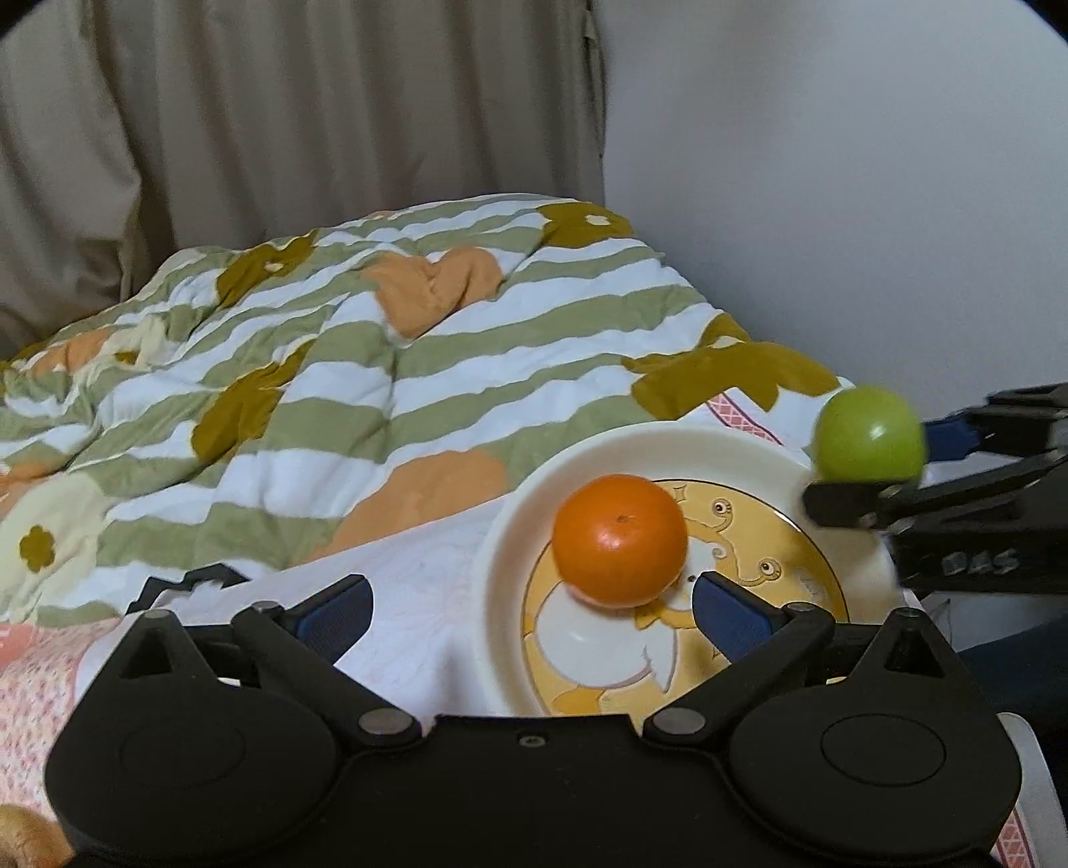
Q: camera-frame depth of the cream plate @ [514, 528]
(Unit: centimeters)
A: approximately 22.3 centimeters
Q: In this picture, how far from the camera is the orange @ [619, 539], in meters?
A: approximately 0.197 meters
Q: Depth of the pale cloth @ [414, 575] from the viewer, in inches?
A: approximately 9.6 inches
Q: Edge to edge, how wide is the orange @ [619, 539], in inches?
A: approximately 2.3 inches
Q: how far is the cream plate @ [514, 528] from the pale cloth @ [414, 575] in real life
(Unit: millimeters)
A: approximately 63 millimeters
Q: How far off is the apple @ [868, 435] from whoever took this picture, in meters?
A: approximately 0.159 meters
